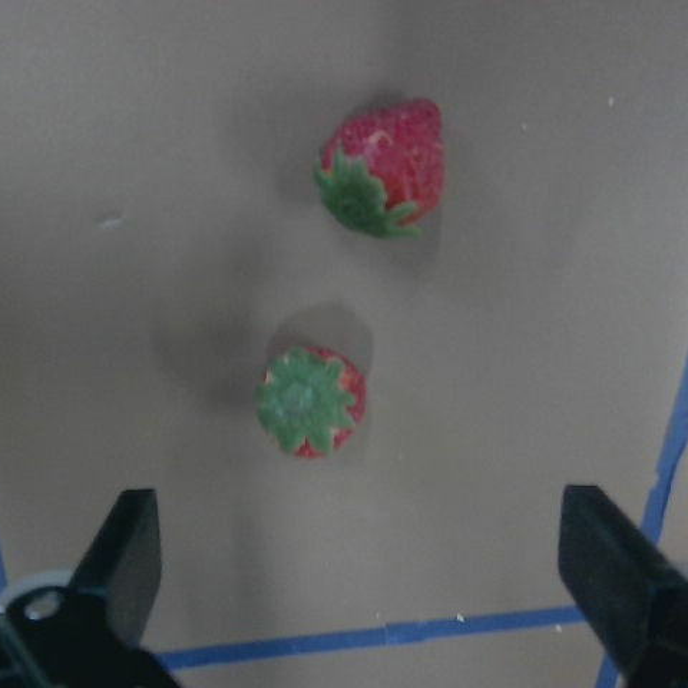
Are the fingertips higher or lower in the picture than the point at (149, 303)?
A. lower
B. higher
A
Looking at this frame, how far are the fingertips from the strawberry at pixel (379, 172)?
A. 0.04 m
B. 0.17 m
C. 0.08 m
C
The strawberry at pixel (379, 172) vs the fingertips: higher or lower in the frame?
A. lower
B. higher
B
